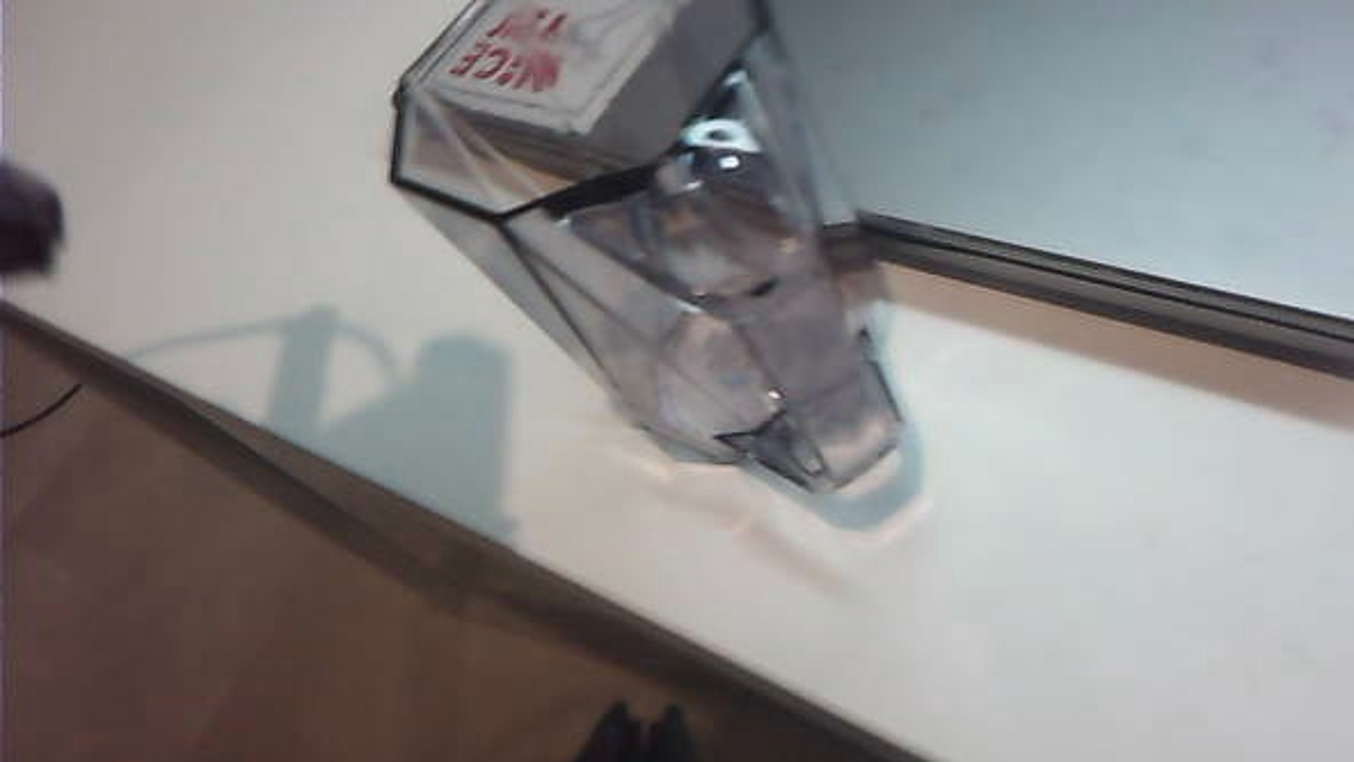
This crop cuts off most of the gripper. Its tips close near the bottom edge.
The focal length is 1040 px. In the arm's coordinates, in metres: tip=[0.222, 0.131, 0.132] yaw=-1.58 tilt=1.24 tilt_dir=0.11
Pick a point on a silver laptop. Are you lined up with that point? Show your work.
Silver laptop: at (1126, 51)
Spot straight below the gripper: below the picture
Gap right in the picture ~ 0.074 m
Gap up in the picture ~ 0.190 m
Picture right, in the arm's axes = (cos(yaw), sin(yaw)) = (cos(-1.58), sin(-1.58)) = (-0.009, -1.000)
Picture up, in the arm's axes = (-sin(yaw), cos(yaw)) = (1.000, -0.009)
Move = gap right * picture right + gap up * picture up = 0.074 * (-0.009, -1.000) + 0.190 * (1.000, -0.009) = (0.189, -0.076) m
Goal = tip + move = (0.222, 0.131) + (0.189, -0.076) = (0.411, 0.055) m
Distance to move = sqrt(0.189**2 + (-0.076)**2) = 0.204 m
Lined up (within 0.02 m)? 0.204 >= 0.02, so no
